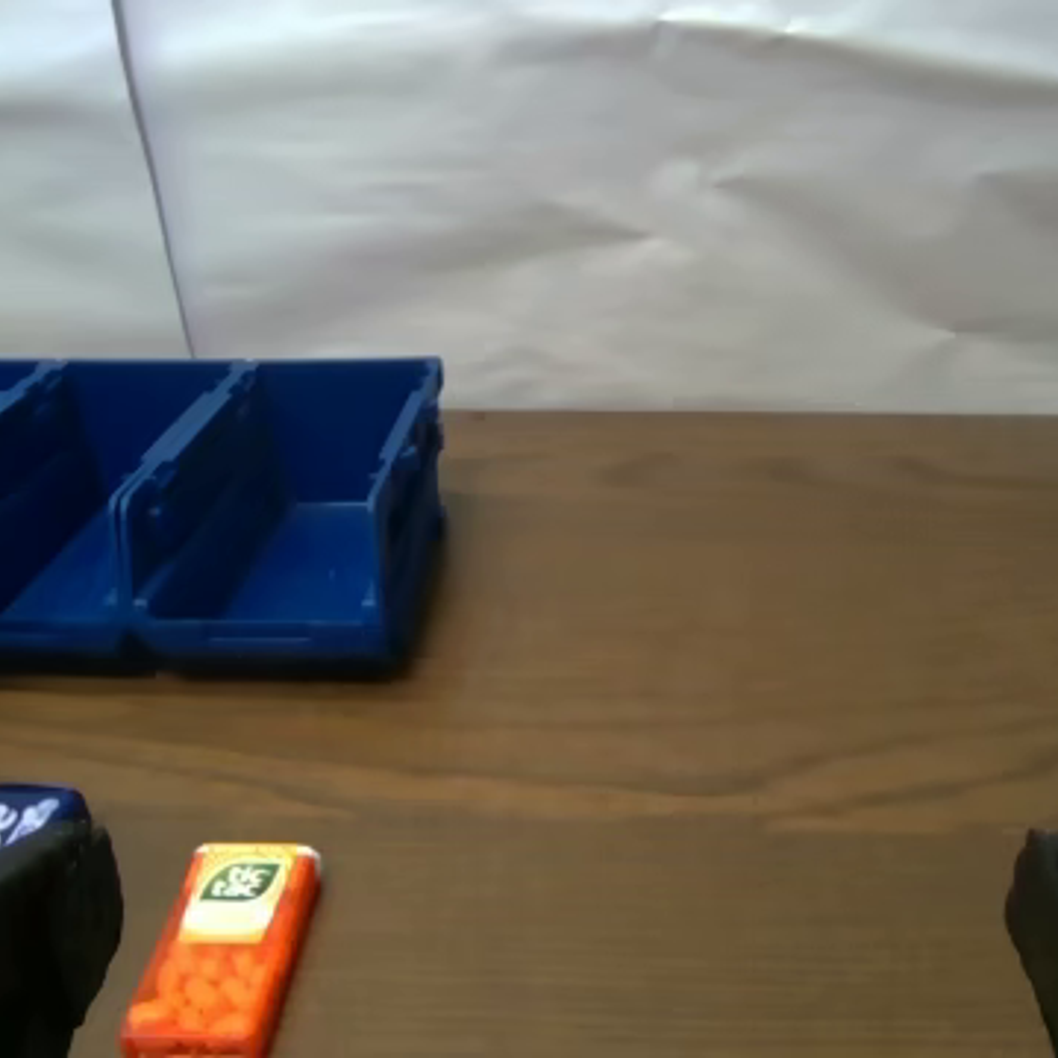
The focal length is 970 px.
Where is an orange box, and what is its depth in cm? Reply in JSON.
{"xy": [210, 997], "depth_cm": 24.9}
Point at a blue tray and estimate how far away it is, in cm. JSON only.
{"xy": [27, 545], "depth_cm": 44.2}
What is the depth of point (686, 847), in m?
0.309
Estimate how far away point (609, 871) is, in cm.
30.1
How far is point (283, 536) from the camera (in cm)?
47.6
